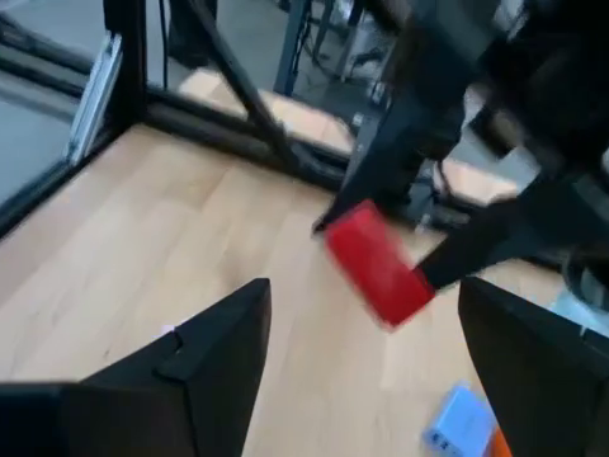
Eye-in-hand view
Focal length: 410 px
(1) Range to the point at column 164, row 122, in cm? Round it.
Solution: 56 cm
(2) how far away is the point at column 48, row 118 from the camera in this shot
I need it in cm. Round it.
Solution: 53 cm
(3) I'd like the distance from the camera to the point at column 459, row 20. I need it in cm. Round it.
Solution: 13 cm
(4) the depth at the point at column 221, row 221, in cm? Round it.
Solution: 48 cm
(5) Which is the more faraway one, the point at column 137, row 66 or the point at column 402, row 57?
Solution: The point at column 137, row 66
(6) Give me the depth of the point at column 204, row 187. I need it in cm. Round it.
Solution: 51 cm
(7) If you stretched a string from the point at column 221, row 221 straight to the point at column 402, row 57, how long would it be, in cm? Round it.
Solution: 36 cm
